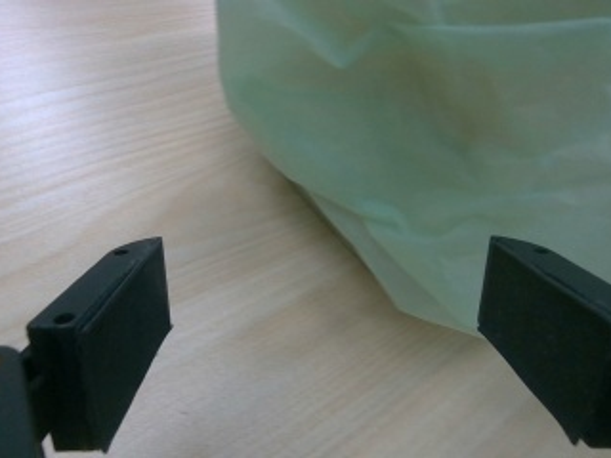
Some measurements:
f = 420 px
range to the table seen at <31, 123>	0.21 metres
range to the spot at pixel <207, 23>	0.30 metres
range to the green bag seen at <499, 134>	0.11 metres
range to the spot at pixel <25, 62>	0.24 metres
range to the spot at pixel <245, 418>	0.14 metres
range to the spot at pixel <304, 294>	0.17 metres
